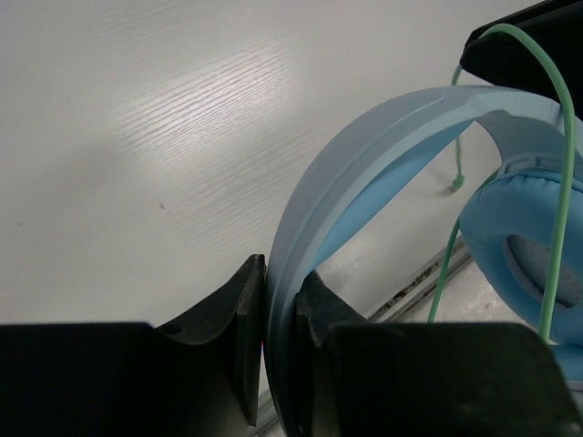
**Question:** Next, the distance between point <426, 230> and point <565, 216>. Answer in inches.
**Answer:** Around 10.0 in, point to point.

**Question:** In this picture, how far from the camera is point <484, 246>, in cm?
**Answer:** Somewhere near 18.9 cm.

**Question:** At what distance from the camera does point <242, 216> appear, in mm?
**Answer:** The depth is 325 mm.

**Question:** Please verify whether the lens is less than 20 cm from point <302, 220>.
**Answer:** yes

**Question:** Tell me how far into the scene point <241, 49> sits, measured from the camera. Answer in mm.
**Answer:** Close to 334 mm.

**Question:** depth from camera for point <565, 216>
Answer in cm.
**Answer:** I'd say 14.0 cm.

